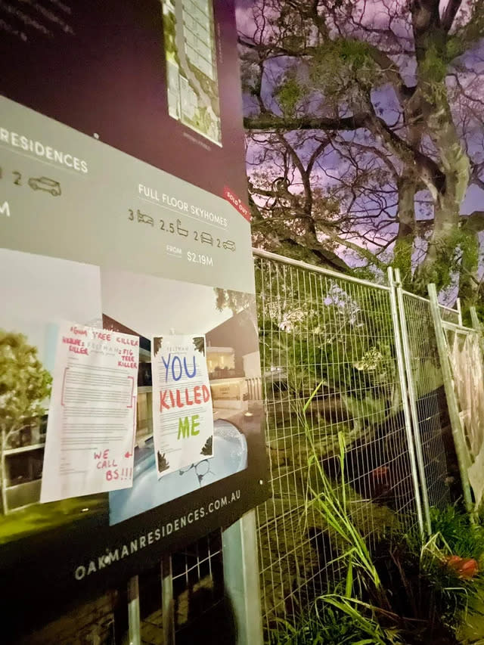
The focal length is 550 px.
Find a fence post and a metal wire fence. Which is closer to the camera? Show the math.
Fence post: at (404, 396), depth ~ 396.7 cm
Metal wire fence: at (340, 397), depth ~ 337.4 cm
Compare the depths: 337.4 < 396.7
Answer: metal wire fence
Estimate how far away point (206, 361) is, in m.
2.116
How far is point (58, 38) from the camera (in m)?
1.710
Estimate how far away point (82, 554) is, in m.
1.657
